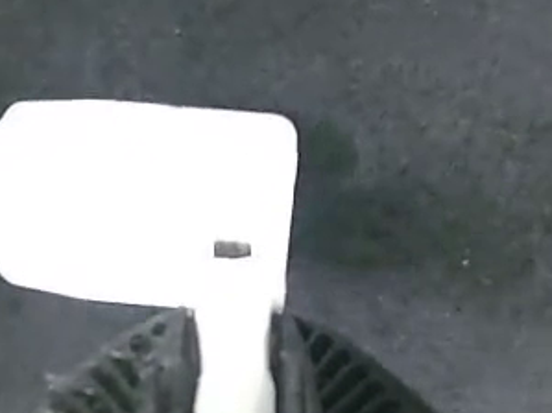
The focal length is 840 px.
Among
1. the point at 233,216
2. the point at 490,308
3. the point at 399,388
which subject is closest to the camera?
the point at 399,388

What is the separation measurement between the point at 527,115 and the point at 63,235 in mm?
77

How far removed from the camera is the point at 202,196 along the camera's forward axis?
129 millimetres

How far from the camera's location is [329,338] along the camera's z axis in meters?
0.12

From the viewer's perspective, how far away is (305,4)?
0.12 metres

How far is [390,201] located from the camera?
143mm

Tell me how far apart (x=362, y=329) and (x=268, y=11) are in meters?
0.07

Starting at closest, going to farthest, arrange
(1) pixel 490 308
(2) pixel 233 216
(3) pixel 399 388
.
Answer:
(3) pixel 399 388 < (2) pixel 233 216 < (1) pixel 490 308

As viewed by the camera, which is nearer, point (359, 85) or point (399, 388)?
point (399, 388)

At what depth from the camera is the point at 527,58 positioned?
0.411ft

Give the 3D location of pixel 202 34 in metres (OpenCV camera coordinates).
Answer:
(-0.011, -0.026, 0.128)

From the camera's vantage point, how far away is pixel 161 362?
0.372ft

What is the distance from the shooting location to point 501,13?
12.2cm

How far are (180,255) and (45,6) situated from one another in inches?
1.71

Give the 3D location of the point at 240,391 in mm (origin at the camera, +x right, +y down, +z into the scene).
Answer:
(-5, 28, 125)

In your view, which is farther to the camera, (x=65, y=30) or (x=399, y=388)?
(x=65, y=30)

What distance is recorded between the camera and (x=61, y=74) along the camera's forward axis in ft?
0.44

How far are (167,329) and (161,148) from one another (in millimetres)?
28

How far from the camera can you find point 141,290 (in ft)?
0.46

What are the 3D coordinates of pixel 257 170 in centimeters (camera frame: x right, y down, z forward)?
(-0.3, -0.5, 12.8)

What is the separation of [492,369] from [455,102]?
6.1 centimetres
